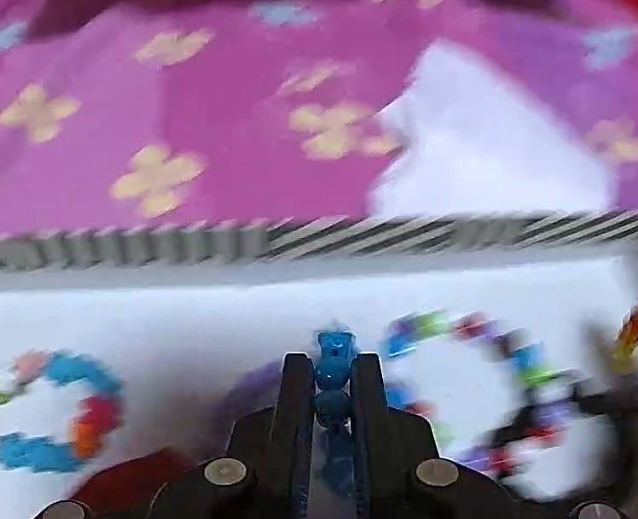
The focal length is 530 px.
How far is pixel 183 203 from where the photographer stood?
0.22m

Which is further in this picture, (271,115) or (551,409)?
(271,115)

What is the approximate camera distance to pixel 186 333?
18.5 centimetres

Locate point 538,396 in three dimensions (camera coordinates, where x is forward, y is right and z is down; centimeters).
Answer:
(18.1, 8.2, 5.2)

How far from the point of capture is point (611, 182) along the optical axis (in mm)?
270

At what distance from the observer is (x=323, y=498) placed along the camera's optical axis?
0.513 feet

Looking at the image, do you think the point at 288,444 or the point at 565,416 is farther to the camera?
the point at 565,416

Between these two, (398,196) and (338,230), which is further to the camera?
(398,196)

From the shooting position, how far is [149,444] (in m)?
0.16

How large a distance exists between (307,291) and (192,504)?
13.2 cm

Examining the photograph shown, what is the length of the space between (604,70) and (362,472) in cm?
35.9

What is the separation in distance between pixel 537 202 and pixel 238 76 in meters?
0.17

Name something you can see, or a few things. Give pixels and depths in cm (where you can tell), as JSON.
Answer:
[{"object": "blue bracelet", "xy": [333, 346]}, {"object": "striped box", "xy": [250, 242], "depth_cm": 18.0}]

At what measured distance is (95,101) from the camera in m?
0.25

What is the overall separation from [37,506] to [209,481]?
10.9 cm

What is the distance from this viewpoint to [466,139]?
0.26 m

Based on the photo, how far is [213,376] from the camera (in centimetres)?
17.8

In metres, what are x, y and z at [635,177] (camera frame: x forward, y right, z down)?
(0.284, 0.198, -0.050)
